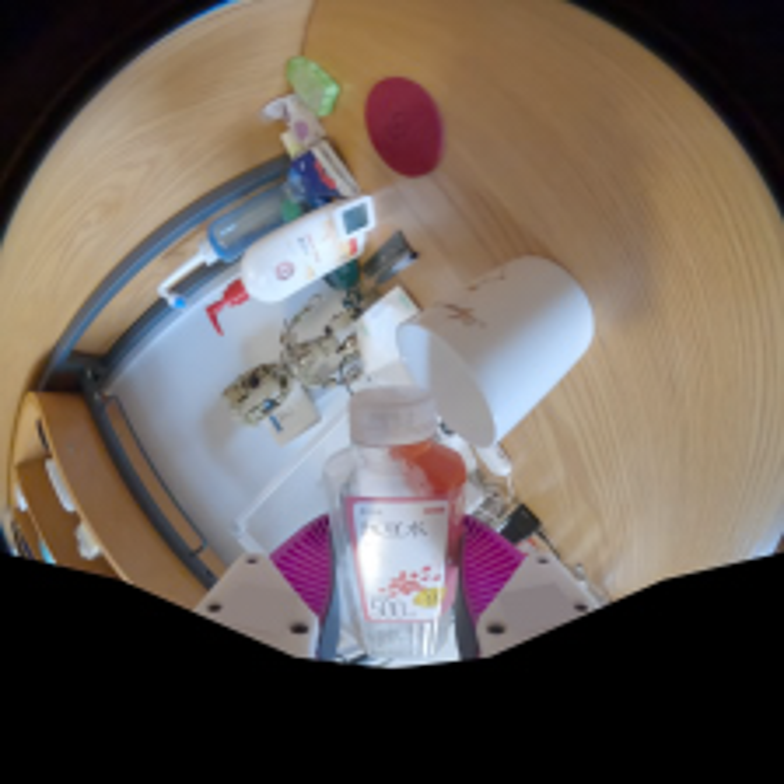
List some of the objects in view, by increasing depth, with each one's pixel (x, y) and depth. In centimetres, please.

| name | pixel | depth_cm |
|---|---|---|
| white cylindrical container | [505, 337] | 12.1 |
| blue package | [306, 173] | 26.2 |
| green plastic object | [288, 208] | 37.4 |
| green plastic object | [344, 278] | 40.4 |
| white tray | [169, 386] | 45.2 |

